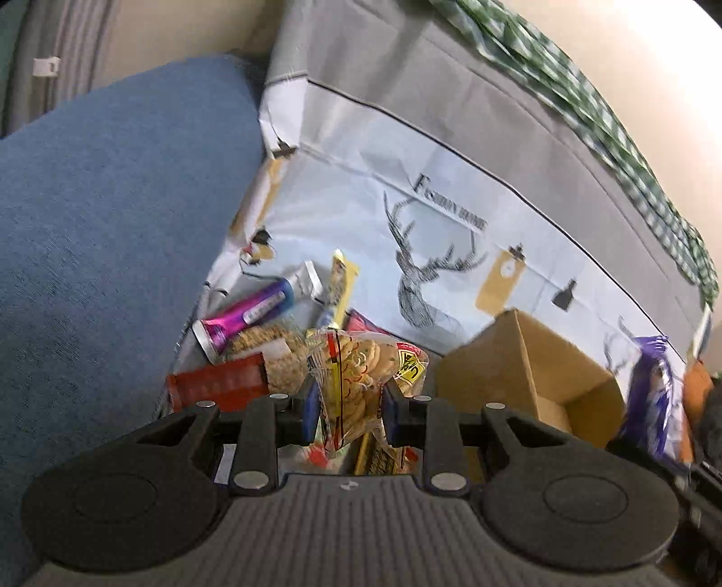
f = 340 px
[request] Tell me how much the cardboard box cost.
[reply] I can't tell what the cardboard box cost from a photo.
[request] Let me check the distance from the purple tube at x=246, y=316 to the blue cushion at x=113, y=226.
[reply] approximately 17.6 centimetres
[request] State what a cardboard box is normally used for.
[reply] Storing or carrying things.
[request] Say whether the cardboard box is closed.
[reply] No, the cardboard box is open.
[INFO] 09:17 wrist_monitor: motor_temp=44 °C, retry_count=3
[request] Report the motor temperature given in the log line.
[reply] The motor temperature in the log line is 44 °C.
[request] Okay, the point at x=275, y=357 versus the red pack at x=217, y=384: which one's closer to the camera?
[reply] the red pack
